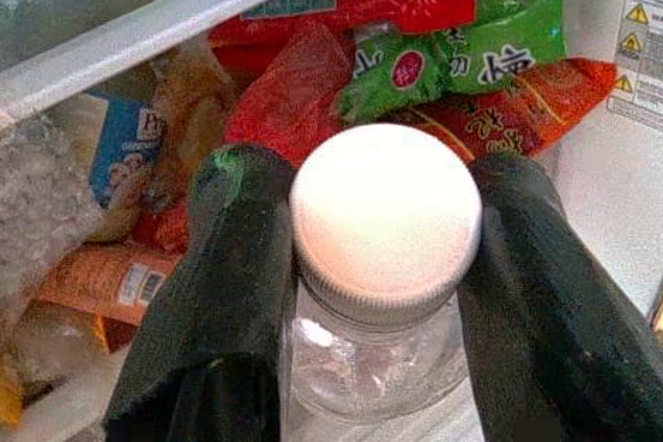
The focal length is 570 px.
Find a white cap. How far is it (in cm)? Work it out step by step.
Position in the image: (385, 204)
Edges: (386, 124), (386, 325)
Apparent size = 325 - 124 = 201 px
Actual size: about 3.0 cm
Depth = focal length * actual size / apparent size = 570 * 3.0 / 201 = 8.5 cm
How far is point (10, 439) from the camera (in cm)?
33.5
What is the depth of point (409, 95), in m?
0.377
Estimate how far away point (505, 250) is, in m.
0.072
